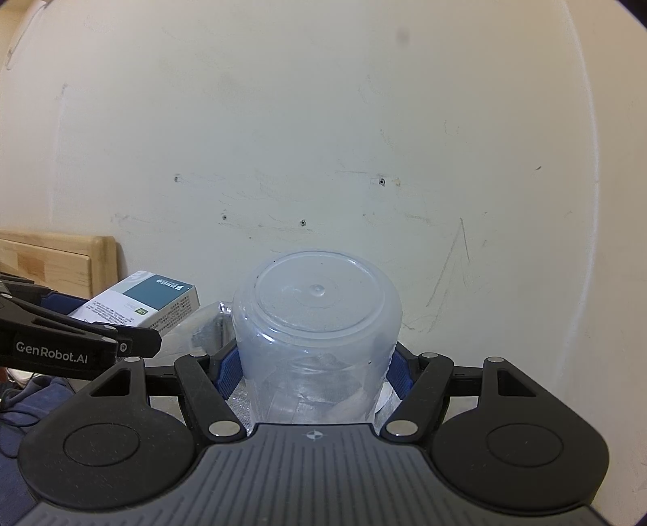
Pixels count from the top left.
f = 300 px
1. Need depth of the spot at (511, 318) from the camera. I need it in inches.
14
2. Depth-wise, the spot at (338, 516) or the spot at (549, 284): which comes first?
spot at (338, 516)
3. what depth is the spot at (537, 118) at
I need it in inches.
11
